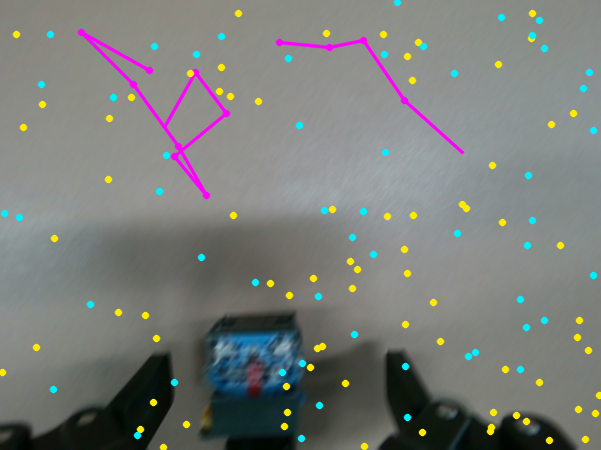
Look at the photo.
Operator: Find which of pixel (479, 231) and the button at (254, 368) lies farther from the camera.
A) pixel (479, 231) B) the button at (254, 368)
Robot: A) pixel (479, 231)
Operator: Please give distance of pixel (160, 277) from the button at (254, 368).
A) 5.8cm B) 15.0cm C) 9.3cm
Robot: A) 5.8cm
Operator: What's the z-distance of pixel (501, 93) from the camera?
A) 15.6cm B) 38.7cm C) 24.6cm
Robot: A) 15.6cm
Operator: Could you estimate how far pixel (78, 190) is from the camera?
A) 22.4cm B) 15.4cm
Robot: B) 15.4cm
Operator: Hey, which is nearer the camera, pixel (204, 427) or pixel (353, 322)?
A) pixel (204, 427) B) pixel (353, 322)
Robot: A) pixel (204, 427)
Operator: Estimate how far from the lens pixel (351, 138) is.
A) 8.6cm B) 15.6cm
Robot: B) 15.6cm
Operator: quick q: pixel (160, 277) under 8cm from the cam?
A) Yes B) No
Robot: B) No
